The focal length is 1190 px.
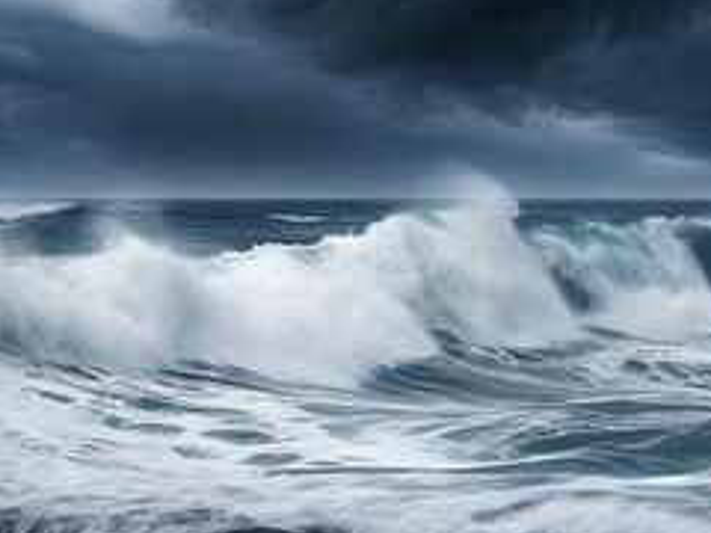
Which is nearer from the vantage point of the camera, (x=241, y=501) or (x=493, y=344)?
(x=241, y=501)

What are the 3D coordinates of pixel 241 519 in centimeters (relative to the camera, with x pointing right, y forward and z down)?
(-75, 777, 163)

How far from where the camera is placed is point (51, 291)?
16030 millimetres

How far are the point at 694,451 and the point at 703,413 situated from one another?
2088 mm

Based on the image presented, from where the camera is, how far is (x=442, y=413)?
42.6 ft

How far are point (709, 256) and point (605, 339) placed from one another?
8.16m

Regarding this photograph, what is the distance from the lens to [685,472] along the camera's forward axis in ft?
31.1

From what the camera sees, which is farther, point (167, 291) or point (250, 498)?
point (167, 291)

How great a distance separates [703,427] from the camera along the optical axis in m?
11.4

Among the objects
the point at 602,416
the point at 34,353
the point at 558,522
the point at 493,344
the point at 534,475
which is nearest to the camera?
the point at 558,522

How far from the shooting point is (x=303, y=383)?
49.4ft

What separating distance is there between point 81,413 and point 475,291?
10933mm

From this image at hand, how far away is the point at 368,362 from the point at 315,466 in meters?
6.78

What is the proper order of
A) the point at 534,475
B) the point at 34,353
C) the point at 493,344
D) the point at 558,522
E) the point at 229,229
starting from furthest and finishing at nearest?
the point at 229,229 > the point at 493,344 > the point at 34,353 > the point at 534,475 > the point at 558,522

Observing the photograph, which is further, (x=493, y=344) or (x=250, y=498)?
(x=493, y=344)

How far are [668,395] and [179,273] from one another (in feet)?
23.7

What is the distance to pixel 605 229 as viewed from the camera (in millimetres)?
28246

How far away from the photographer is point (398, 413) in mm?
12975

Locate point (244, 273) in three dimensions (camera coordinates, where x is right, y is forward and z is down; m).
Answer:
(-1.78, 18.89, 0.12)

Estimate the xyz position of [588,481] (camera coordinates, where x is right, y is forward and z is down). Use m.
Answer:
(1.69, 9.00, 1.56)

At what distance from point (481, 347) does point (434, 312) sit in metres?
1.59

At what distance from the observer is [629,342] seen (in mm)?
20484

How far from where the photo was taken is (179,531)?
7.51 meters
